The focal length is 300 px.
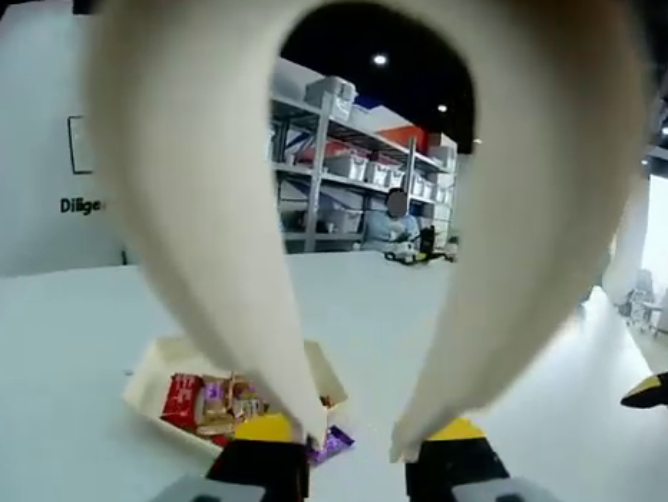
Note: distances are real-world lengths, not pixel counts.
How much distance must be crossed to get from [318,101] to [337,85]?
0.753 feet

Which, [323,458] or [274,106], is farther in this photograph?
[274,106]

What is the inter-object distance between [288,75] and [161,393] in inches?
127.02

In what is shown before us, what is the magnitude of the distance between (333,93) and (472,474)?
2.88 m

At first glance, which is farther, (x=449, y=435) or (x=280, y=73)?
(x=280, y=73)

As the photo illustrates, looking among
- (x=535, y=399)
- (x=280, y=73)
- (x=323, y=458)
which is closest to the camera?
(x=323, y=458)

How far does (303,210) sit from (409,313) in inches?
101.11

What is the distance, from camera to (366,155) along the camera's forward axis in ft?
11.64

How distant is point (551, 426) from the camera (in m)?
0.22

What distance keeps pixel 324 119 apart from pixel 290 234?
41.07 inches

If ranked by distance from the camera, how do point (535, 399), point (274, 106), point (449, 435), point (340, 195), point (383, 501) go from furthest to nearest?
point (340, 195), point (274, 106), point (535, 399), point (383, 501), point (449, 435)

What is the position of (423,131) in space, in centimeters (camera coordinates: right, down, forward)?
(144.9, -202.6, 463.7)

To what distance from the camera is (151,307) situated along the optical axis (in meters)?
0.46

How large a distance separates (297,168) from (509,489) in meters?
2.47

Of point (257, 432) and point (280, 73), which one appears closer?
point (257, 432)

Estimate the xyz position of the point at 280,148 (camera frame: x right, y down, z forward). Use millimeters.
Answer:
(-544, -1029, 2890)

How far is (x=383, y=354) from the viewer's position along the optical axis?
1.267ft

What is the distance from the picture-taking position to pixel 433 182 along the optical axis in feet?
14.08

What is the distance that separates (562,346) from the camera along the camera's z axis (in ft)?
1.41

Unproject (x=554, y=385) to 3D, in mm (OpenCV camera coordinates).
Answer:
(294, 174, 298)

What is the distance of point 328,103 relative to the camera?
2.48 metres

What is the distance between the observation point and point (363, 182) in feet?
9.85

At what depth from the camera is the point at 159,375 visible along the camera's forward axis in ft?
0.81
